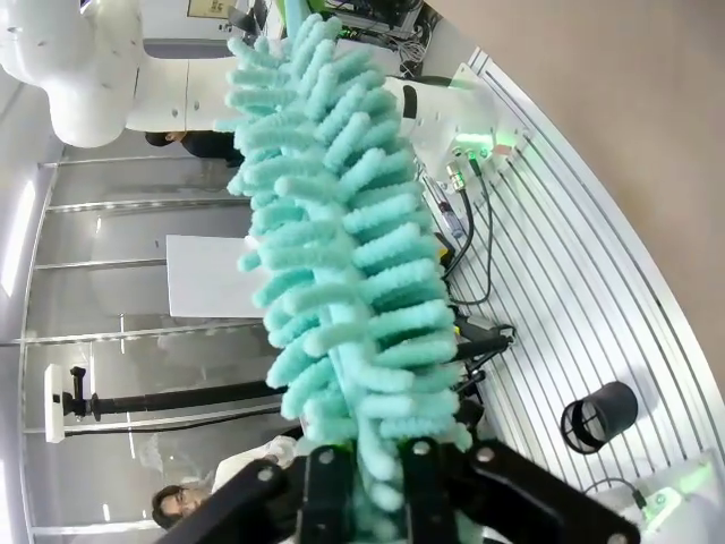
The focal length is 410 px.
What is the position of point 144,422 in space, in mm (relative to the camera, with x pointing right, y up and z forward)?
(-1419, -922, 2269)

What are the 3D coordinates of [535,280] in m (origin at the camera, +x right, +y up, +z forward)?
(0.299, 0.000, 0.663)

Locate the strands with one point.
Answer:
(329, 227)

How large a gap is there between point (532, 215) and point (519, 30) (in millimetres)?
315

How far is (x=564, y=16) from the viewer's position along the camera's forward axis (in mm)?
382

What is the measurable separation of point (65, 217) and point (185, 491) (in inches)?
102.02

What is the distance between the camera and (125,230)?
2940 millimetres

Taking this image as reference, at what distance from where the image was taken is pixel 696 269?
29.4 cm

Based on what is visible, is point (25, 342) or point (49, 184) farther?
point (49, 184)

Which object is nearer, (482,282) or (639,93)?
(639,93)

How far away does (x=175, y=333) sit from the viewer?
9.005 ft

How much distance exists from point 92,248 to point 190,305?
2.812 meters

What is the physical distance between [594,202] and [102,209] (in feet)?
11.496

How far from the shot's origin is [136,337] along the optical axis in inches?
102.65

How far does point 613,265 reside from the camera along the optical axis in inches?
20.40

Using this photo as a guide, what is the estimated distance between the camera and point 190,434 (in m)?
2.359

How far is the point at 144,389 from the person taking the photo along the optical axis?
8.019ft

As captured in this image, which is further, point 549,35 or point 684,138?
point 549,35
